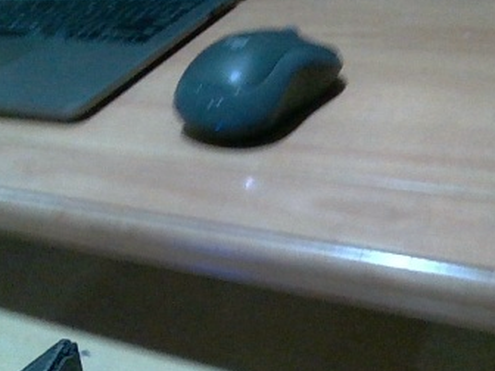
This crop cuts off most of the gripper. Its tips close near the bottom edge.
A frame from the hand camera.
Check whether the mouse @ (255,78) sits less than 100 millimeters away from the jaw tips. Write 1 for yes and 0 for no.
0
